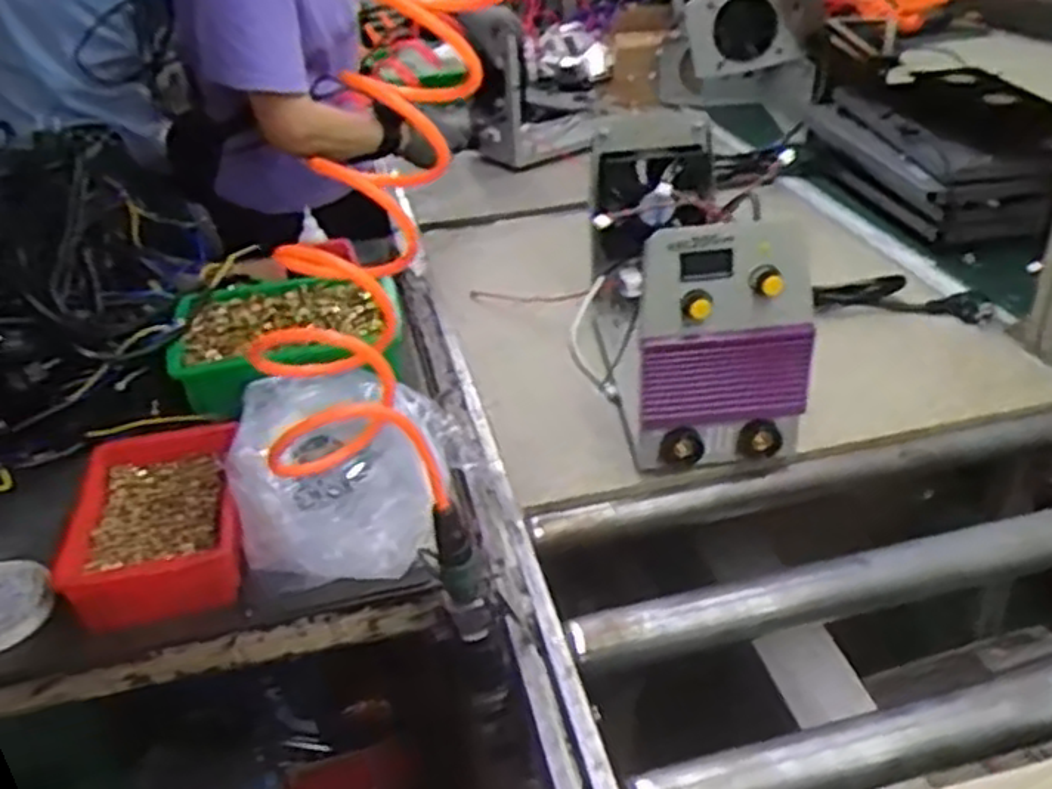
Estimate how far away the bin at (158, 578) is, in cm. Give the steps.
Endpoints: (146, 434), (146, 623)
Actual size ≈ 16.4 cm
Size in pixels = 623 - 434 = 189 px
Focal length ≈ 920 px
Depth = focal length * actual size / size in pixels = 920 * 16.4 / 189 = 79.8 cm
